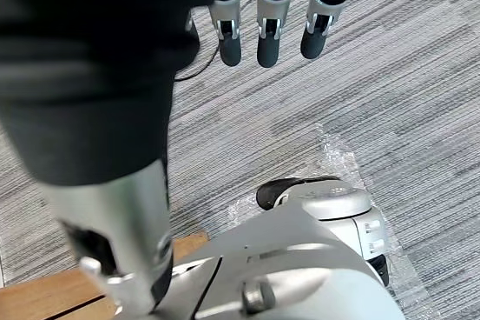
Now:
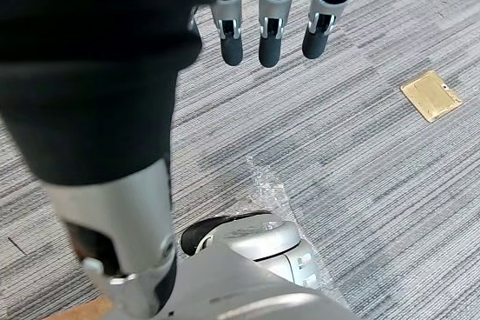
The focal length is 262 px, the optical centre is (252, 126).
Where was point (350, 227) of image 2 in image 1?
[425, 199]
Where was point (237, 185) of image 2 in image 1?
[307, 151]
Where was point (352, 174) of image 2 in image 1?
[432, 146]
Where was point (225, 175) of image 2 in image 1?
[295, 141]
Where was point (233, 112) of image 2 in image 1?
[304, 80]
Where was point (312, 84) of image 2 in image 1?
[391, 48]
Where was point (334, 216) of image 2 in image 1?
[408, 188]
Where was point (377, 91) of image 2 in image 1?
[471, 54]
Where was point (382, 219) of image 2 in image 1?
[463, 194]
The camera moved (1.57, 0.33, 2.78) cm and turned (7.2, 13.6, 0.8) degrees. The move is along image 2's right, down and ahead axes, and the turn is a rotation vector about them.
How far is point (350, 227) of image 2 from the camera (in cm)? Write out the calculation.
In image 1: (425, 199)
Lens distortion: small
With the camera's turn undone = (425, 199) rotated by (-7.2, -13.6, -0.8) degrees = (352, 223)
Disparity in y = 223 - 227 = -4 px, too small to triangulate
Depth by eye ≈ 56.4 cm
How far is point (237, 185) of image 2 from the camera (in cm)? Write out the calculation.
In image 1: (307, 151)
Lens distortion: small
With the camera's turn undone = (307, 151) rotated by (-7.2, -13.6, -0.8) degrees = (245, 184)
Disparity in x = 245 - 237 = 8 px, too small to triangulate
Depth by eye ≈ 58.5 cm
